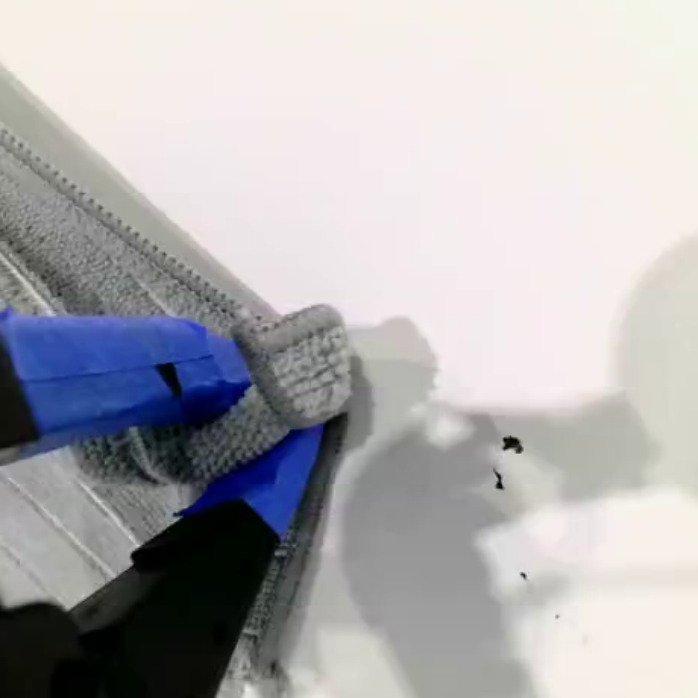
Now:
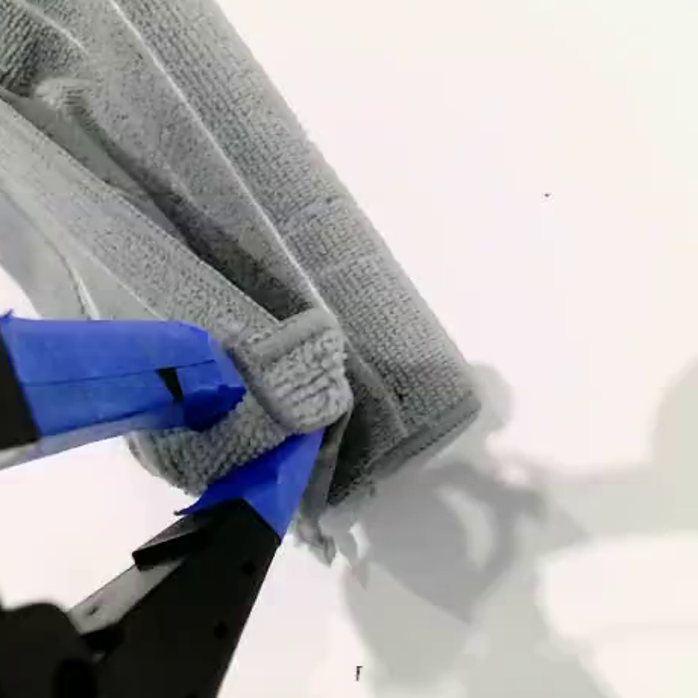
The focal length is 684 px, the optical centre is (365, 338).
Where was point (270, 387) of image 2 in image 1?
moved
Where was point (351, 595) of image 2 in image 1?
out of view
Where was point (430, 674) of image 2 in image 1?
out of view
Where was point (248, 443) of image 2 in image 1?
moved
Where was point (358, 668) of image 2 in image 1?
out of view
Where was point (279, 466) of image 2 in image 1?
on the gripper
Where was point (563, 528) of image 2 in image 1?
out of view
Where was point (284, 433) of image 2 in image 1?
moved
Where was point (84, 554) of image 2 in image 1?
out of view
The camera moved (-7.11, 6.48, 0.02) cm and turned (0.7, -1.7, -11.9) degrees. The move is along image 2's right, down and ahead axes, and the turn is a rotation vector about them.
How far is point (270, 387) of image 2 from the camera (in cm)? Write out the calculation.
Match in image 1: it moved, so can't triangulate
Depth ≈ 12.7 cm
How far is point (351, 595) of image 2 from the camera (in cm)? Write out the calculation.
Match in image 1: out of view, so can't triangulate
Depth ≈ 20.0 cm
